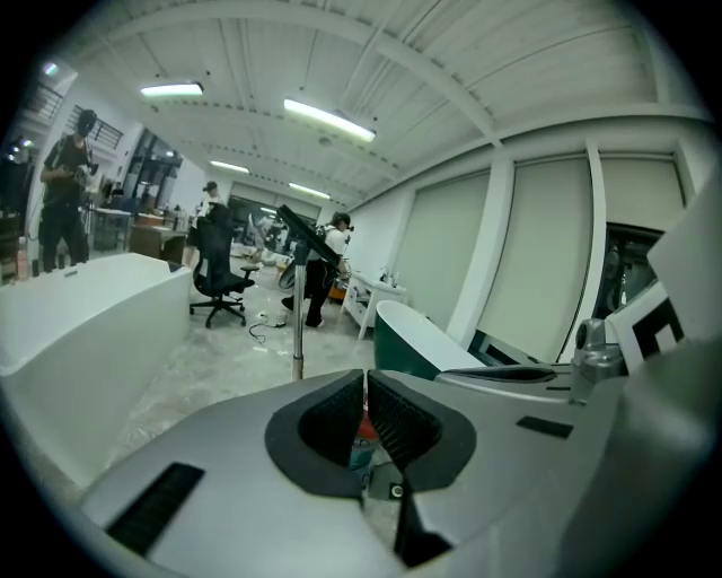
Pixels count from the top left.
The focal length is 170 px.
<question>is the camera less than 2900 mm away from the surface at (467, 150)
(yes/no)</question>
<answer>Yes.</answer>
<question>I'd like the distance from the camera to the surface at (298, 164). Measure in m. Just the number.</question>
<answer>3.586</answer>
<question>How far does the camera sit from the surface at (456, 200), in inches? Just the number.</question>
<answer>80.3</answer>
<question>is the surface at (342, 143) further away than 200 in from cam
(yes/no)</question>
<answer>No.</answer>
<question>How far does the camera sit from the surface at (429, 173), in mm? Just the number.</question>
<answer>2428</answer>
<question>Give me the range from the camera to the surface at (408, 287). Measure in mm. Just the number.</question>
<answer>2551</answer>
